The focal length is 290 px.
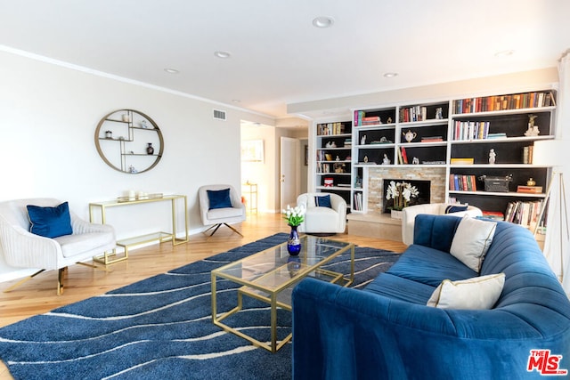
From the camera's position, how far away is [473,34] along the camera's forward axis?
259cm

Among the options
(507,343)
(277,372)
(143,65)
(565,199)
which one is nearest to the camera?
(507,343)

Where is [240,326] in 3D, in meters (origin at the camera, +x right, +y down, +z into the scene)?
(-0.33, 1.01, 2.12)

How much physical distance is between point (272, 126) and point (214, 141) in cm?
199

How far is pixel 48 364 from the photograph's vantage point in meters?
1.70

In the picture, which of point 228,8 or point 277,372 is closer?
point 277,372

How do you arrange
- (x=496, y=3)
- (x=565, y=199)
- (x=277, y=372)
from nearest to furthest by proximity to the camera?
(x=277, y=372), (x=496, y=3), (x=565, y=199)

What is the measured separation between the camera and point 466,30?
8.26ft

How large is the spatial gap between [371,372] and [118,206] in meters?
3.94

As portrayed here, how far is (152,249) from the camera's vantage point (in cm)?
408

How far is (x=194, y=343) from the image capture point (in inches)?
75.4

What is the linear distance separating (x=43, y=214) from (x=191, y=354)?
2.28 m

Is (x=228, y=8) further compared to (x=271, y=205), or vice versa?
(x=271, y=205)

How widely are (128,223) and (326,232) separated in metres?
3.01

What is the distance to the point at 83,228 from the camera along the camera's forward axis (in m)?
3.15

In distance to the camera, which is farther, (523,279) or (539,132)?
(539,132)

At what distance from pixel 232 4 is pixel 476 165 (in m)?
3.80

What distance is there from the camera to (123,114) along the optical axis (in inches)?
155

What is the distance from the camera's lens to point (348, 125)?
5.62 meters

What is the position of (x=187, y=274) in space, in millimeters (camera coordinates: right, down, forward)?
(-1059, 919, 3113)

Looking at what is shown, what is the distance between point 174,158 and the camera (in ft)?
15.2

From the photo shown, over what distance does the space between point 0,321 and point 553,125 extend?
6.15 metres

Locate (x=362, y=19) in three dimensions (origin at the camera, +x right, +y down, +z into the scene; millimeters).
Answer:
(622, -1381, 2314)
